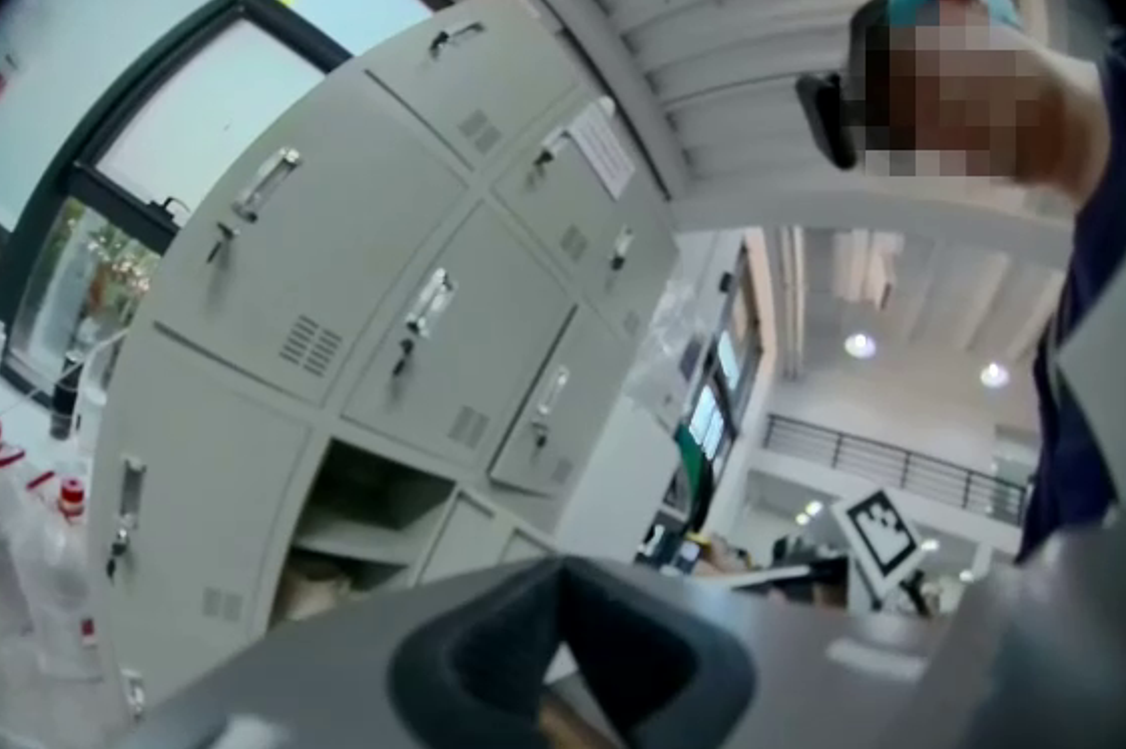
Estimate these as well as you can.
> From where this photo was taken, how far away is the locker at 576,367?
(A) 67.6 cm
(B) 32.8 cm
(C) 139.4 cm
A
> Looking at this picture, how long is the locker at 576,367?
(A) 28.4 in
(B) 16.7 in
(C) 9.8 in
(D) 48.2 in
B
